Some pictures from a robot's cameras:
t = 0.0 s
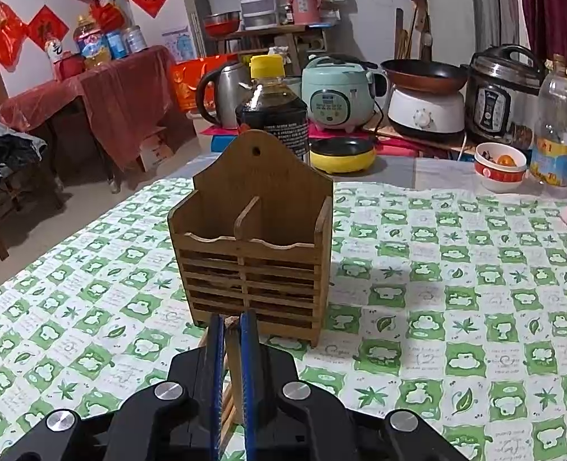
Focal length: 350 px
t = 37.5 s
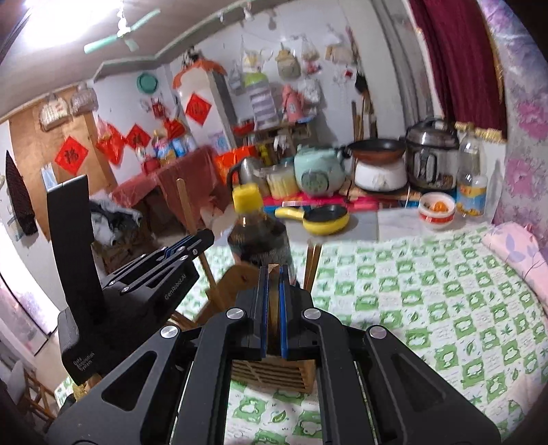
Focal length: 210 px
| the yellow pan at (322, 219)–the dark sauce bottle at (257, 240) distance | 43.9 centimetres |
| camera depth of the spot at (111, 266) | 152.3 centimetres |
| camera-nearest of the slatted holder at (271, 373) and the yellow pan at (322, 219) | the slatted holder |
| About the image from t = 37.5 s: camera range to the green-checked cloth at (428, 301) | 29.0 centimetres |
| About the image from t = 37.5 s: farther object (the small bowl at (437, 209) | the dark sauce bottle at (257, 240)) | the small bowl |
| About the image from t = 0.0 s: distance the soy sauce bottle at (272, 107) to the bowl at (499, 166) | 50.1 centimetres |
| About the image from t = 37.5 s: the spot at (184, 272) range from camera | 12.8 centimetres |
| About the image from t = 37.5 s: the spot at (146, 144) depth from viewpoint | 227.5 centimetres |
